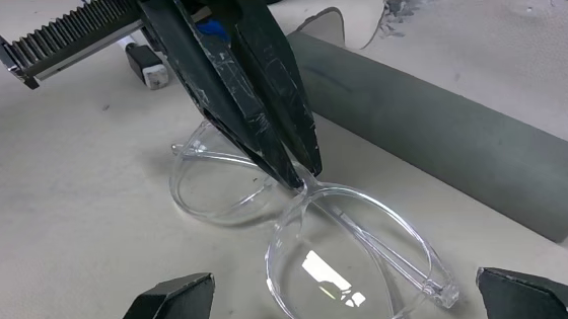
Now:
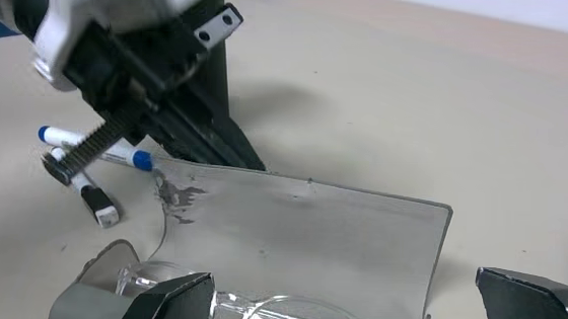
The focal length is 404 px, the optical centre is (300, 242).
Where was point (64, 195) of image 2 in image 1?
[105, 71]
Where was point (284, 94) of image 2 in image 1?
out of view
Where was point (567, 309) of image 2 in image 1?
on the gripper
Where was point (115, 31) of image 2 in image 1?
out of view
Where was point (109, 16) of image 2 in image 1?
out of view
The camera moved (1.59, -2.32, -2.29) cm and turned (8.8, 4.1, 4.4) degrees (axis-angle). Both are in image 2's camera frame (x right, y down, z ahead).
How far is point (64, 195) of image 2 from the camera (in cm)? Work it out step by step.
Same point in image 1: (105, 71)
Lens distortion: small
Corrected for the turn = (105, 71) rotated by (-8.8, -4.1, -4.4) degrees = (68, 151)
Shift in y = 151 - 195 = -44 px
Pixels from centre = 151 - 242 = -91 px
Depth = (focal length * move down - pixels from centre * move ahead) / shift = (404 * (-2.32) - (-91) * (-2.29)) / (-44) = (-937.28 - 208.39) / (-44) = -1145.67 / (-44) = 26.0 cm
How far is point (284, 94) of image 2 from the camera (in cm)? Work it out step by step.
Same point in image 1: out of view, so can't triangulate
Depth ≈ 35.8 cm
